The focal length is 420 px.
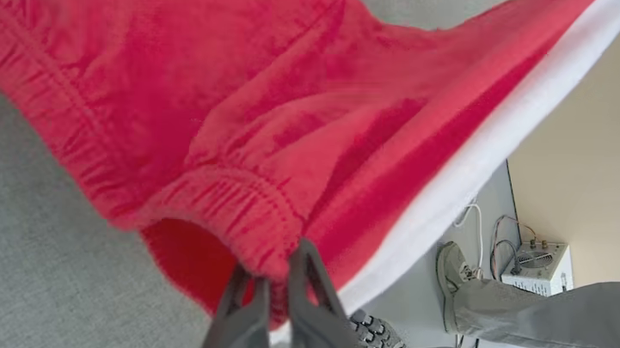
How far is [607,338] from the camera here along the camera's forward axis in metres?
0.624

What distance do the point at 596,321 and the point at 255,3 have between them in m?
0.702

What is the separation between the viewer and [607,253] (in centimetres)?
132.5

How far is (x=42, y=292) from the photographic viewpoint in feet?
0.531

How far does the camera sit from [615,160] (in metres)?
1.189

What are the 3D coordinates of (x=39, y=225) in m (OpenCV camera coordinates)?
(-0.112, 0.021, 0.163)

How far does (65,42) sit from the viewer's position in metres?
0.156

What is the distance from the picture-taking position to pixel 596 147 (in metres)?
1.197

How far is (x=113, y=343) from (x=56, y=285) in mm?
39

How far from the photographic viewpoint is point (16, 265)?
156 millimetres

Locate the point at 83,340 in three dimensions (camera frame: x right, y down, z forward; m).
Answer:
(-0.101, 0.074, 0.173)

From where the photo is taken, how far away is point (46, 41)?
5.95 inches

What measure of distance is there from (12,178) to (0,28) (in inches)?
2.22

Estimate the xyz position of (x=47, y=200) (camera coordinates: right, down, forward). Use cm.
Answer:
(-11.0, 1.1, 16.7)

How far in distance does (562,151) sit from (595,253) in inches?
14.35

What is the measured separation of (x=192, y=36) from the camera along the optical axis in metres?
0.205

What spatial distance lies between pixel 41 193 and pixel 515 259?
4.973 feet
